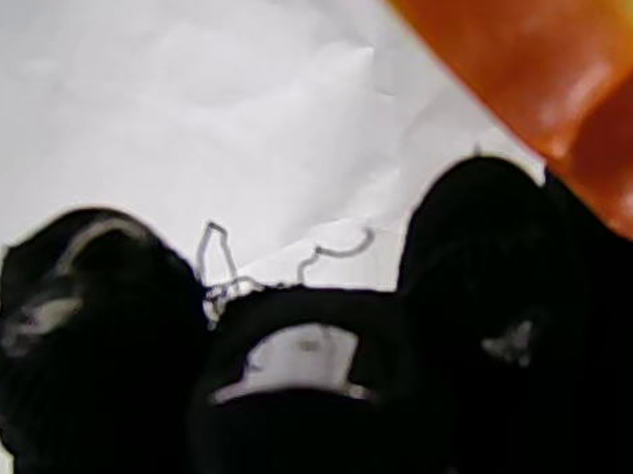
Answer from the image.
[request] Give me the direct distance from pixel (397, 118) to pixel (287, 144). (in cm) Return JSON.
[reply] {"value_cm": 10.5}
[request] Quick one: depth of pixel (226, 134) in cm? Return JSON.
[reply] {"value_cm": 67.9}
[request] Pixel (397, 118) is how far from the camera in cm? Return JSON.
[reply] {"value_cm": 70.8}
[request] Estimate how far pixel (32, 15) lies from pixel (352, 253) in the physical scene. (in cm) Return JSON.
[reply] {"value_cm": 32.6}
